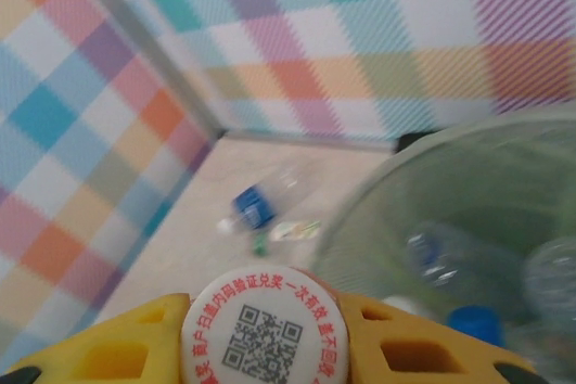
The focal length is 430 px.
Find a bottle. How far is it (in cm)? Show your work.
Pixel: (477, 272)
Edge pixels: (406, 243), (522, 293)
Span in the image = √((522 - 406)² + (293 - 243)²) = 126 px
Actual span ≈ 9.6 cm
Depth = focal length · actual span / span in the image = 430 · 9.6 / 126 = 32.8 cm
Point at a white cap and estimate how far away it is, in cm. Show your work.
Pixel: (266, 345)
Edge pixels: (181, 342), (347, 342)
Span in the image = 347 - 181 = 166 px
Actual span ≈ 2.9 cm
Depth = focal length · actual span / span in the image = 430 · 2.9 / 166 = 7.5 cm
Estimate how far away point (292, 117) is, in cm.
83.6
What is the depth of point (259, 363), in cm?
7.1
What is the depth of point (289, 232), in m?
0.608
